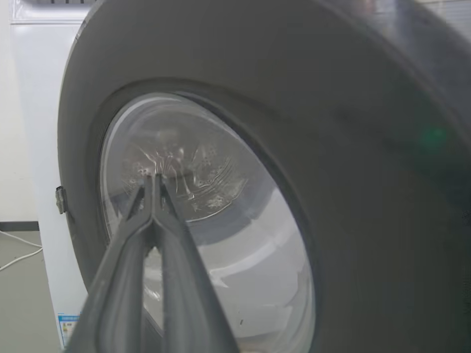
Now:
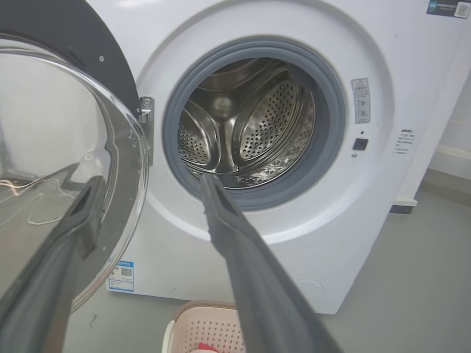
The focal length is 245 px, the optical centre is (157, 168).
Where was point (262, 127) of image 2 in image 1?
[210, 154]
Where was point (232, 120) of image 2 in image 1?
[181, 149]
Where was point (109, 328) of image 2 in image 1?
out of view
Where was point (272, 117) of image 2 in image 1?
[219, 143]
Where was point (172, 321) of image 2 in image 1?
out of view
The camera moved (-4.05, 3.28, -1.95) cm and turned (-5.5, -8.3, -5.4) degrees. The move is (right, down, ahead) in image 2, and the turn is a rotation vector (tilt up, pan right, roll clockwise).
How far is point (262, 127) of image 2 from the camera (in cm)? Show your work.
Match in image 1: (210, 154)
Lens distortion: small
With the camera's turn undone = (210, 154) rotated by (5.5, 8.3, 5.4) degrees = (252, 136)
Disparity in x = 252 - 262 = -10 px
Pixels from centre = 252 - 157 = 95 px
Depth = (focal length * move right - pixels from centre * move ahead) / disparity = (245 * (-4.05) - 95 * (-1.95)) / (-10) = (-992.25 - (-185.25)) / (-10) = -807 / (-10) = 80.7 cm
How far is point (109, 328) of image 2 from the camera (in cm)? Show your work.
Match in image 1: out of view, so can't triangulate
Estimated depth: about 61.0 cm
